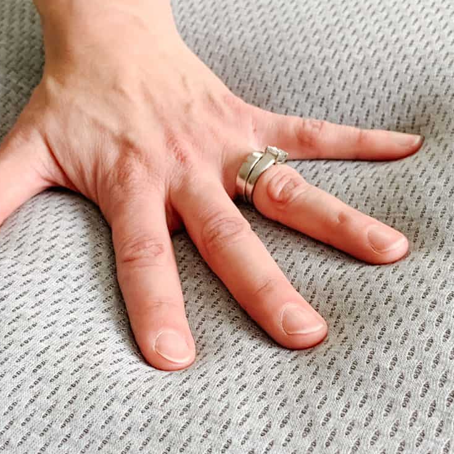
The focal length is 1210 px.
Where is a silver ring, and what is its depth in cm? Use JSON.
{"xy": [256, 169], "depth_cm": 39.1}
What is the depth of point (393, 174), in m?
0.394
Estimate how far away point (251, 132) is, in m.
0.412
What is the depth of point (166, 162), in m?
0.397
